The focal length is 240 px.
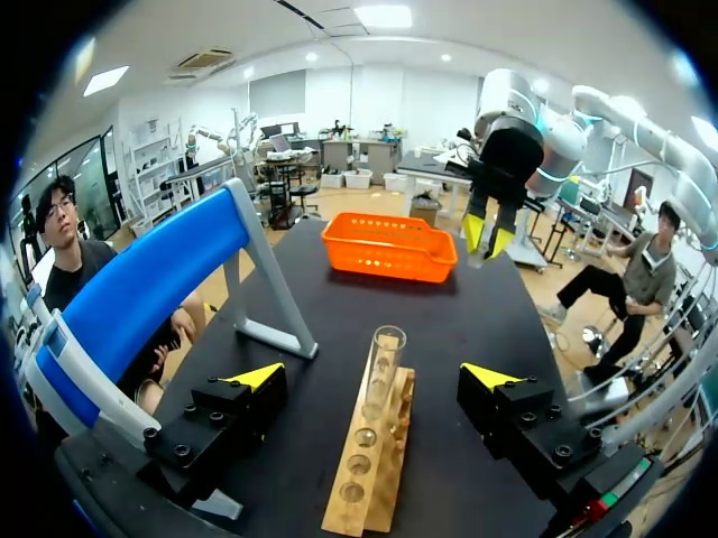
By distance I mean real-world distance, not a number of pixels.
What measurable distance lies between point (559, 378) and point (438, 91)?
17.502ft

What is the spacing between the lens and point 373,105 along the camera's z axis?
12.962ft

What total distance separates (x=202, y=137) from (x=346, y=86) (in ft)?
10.544

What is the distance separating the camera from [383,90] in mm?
3703

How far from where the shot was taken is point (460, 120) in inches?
153.94

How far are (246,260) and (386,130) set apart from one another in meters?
2.941

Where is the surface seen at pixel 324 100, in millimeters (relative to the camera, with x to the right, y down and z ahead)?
(-996, -3938, 4037)

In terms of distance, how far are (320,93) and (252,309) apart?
18.074 ft

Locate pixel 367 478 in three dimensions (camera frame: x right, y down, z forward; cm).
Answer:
(-0.3, 17.9, 16.1)

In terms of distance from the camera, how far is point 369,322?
0.430m

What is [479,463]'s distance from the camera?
22.4cm

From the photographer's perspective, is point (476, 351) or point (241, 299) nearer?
point (241, 299)

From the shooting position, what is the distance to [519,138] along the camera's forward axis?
0.176m

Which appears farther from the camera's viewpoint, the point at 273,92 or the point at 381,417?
the point at 273,92

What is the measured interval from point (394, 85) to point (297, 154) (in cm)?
338.5

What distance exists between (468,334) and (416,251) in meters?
0.191

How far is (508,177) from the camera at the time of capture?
23.2cm

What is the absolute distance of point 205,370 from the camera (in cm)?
31.4

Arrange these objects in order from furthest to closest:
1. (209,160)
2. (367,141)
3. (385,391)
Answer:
(209,160)
(367,141)
(385,391)

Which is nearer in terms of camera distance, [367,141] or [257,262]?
[257,262]

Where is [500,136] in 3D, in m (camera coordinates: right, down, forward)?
(0.137, -0.152, 0.188)

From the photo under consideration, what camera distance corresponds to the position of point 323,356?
0.365m

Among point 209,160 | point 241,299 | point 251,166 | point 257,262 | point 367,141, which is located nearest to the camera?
point 257,262
